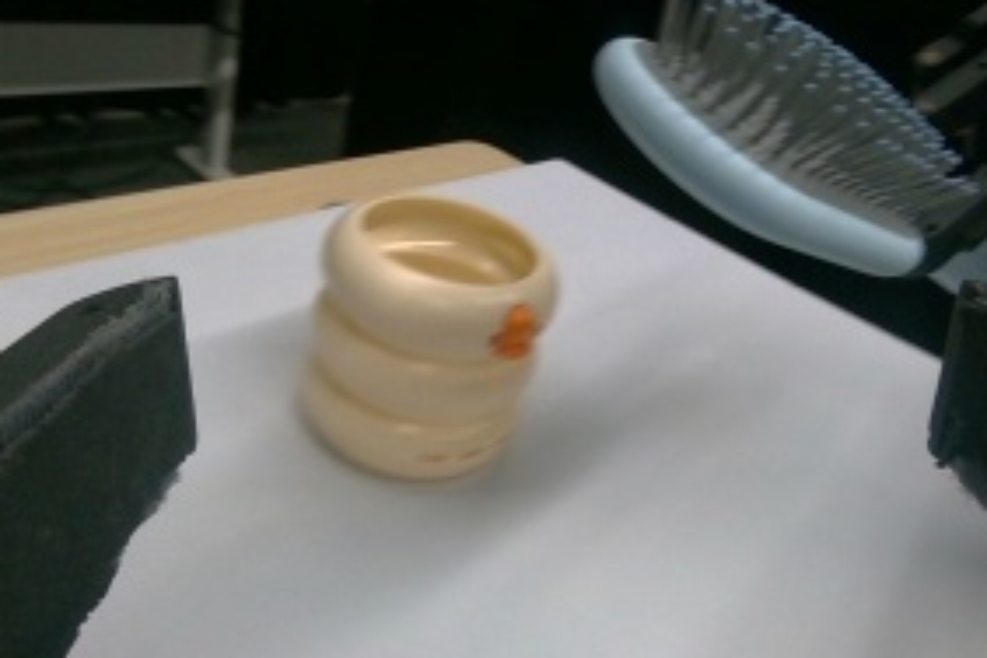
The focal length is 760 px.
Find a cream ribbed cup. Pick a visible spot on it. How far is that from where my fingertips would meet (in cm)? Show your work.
Where the fingertips would meet: at (558, 306), depth ≈ 11.4 cm
Cream ribbed cup: at (428, 337), depth ≈ 29.2 cm
Ahead = object depth - fingertip depth = 29.2 - 11.4 = 17.8 cm
Right of the fingertips ≈ -3.5 cm
Down from the fingertips ≈ 2.4 cm
Total distance = sqrt(ahead^2 + right^2 + down^2) = sqrt(17.8^2 + (-3.5)^2 + 2.4^2) = 18.3 cm
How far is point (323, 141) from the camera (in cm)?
230.3
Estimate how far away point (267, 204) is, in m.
0.561
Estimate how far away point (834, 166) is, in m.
0.176
